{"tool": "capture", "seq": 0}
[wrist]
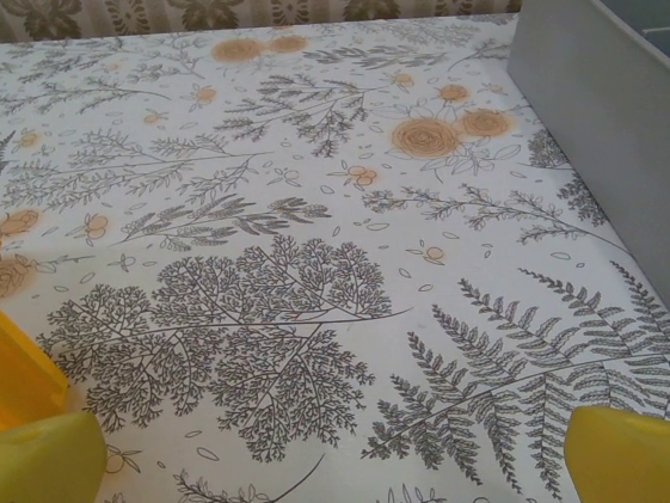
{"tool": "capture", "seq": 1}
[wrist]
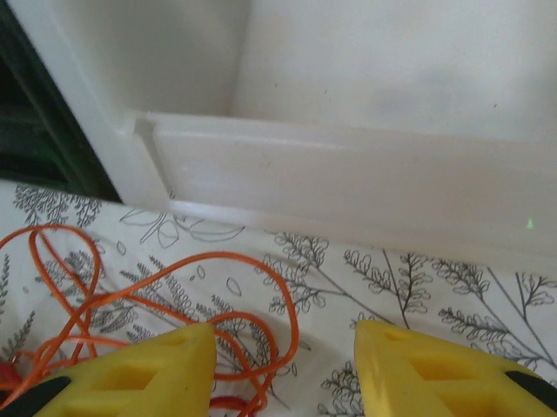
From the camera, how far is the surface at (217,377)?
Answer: Approximately 0.111 metres.
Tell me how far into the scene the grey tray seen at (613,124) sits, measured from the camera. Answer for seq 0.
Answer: Approximately 0.218 metres.
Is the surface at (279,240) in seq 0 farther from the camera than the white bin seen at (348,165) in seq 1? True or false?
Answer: True.
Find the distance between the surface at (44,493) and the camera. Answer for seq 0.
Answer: Approximately 0.075 metres.
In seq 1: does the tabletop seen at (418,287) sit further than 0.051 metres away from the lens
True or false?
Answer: True.
